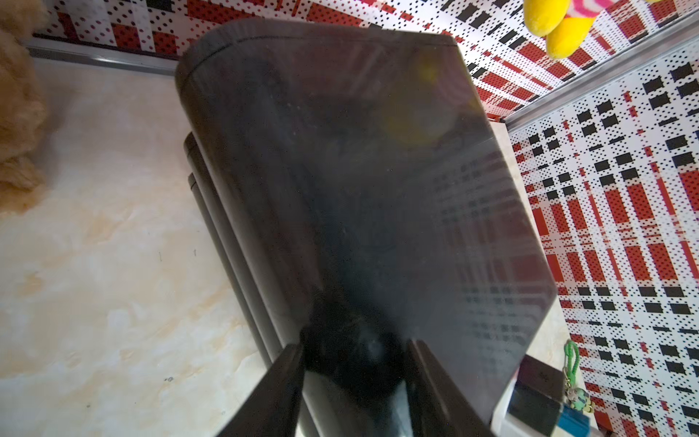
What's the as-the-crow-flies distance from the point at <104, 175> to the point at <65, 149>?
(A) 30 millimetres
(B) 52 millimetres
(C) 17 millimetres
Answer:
A
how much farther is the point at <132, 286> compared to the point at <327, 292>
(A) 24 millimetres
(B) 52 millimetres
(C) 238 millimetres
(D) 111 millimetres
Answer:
D
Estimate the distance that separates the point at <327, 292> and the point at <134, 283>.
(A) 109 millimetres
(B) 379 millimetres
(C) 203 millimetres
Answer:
C
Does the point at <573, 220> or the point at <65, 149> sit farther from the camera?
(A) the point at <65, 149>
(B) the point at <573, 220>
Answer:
B
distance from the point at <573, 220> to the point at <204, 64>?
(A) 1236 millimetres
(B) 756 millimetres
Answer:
B
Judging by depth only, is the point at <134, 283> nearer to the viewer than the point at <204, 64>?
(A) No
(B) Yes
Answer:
A
